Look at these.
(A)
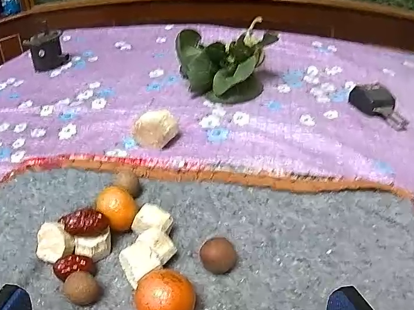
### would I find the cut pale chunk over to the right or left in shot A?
Left.

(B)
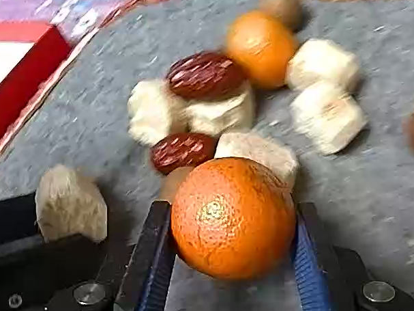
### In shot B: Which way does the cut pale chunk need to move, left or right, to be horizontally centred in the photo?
Left.

